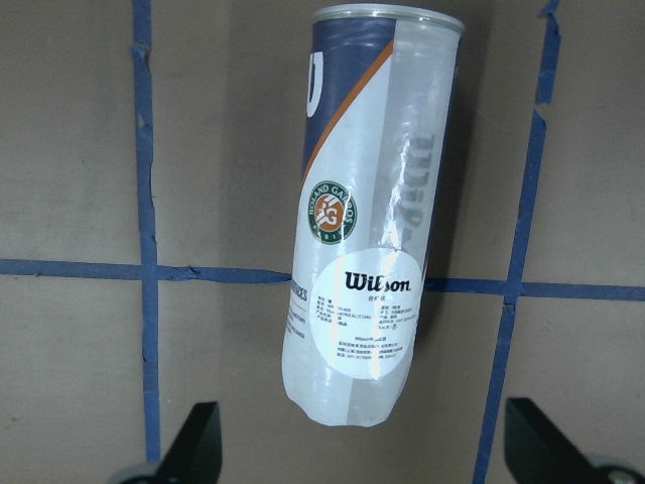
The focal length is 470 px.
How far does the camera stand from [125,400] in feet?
1.04

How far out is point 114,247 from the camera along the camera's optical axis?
0.951ft

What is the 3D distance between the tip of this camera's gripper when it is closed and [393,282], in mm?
84

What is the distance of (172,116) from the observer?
0.27 meters

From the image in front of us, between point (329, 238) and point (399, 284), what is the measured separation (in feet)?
0.14

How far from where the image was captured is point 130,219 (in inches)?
11.27

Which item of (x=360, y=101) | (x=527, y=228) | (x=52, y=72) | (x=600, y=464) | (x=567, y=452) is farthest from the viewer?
(x=600, y=464)

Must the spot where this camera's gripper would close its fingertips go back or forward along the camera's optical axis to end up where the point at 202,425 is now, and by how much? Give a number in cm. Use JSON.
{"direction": "back", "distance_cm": 3.1}

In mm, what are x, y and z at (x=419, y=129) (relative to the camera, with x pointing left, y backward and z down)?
(-42, -216, -51)

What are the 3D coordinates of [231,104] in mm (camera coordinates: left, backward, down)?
(57, -273, -79)

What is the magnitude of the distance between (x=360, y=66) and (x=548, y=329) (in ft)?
0.74

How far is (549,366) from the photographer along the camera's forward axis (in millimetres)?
328

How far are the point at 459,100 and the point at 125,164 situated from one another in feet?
0.67

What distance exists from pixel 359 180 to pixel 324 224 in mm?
28

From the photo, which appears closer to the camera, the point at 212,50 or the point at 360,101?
the point at 360,101

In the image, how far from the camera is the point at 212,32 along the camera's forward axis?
0.26 metres

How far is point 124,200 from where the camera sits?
0.929 feet

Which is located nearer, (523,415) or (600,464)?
(523,415)

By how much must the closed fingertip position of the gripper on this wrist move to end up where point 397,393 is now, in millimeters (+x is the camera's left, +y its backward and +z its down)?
(-27, -98, 25)

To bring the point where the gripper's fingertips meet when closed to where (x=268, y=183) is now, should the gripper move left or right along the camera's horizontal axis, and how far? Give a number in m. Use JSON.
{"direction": "left", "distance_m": 0.048}

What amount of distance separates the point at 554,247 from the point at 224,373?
23.6cm

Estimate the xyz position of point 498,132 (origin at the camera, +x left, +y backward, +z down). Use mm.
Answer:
(-104, -286, -65)

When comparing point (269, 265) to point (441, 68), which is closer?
point (441, 68)

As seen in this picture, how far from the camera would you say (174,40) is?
0.26m

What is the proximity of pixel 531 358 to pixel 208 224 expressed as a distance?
0.24 m

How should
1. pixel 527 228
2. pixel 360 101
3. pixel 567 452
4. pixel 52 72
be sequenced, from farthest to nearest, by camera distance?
pixel 527 228 > pixel 52 72 > pixel 360 101 > pixel 567 452

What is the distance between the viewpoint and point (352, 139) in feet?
0.70
